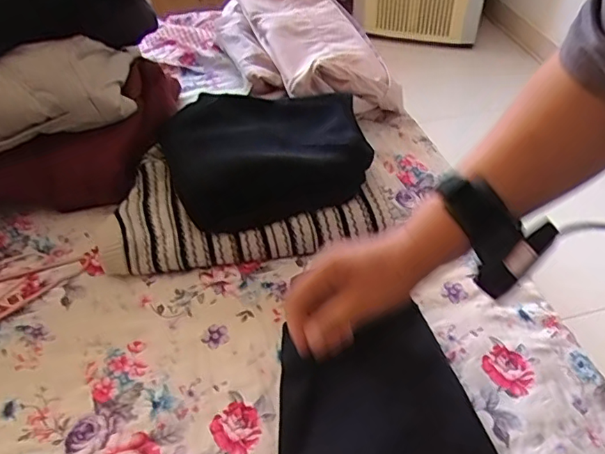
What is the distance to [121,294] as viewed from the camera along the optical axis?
680mm

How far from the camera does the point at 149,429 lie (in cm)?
54.8

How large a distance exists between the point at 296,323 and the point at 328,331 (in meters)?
0.026

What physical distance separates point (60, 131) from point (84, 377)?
324 mm

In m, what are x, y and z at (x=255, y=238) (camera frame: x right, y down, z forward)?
(-0.059, 0.014, 0.699)

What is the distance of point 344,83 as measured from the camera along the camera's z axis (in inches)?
33.35

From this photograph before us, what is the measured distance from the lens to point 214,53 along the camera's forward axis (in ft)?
3.509

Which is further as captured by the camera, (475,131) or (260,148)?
(475,131)

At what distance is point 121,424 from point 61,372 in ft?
0.329

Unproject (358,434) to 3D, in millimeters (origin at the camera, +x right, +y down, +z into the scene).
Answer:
(52, 192, 516)

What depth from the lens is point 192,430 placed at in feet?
1.786

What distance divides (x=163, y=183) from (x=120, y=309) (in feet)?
0.615

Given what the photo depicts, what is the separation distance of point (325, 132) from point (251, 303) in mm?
246

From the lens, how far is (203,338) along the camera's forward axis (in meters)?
0.627

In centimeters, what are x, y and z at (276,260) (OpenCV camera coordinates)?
(-3.4, 4.3, 71.0)

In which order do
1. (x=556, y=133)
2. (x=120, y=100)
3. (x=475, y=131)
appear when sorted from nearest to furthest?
(x=556, y=133) < (x=120, y=100) < (x=475, y=131)

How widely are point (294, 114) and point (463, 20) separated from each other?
5.332ft

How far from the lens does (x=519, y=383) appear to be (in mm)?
569

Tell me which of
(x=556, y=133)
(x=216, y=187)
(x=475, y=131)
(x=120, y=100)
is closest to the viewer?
(x=556, y=133)

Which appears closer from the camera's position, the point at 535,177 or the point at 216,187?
the point at 535,177

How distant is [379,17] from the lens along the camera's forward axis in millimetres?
2248

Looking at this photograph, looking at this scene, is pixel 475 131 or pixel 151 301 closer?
pixel 151 301

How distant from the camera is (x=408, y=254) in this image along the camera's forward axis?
0.434 metres
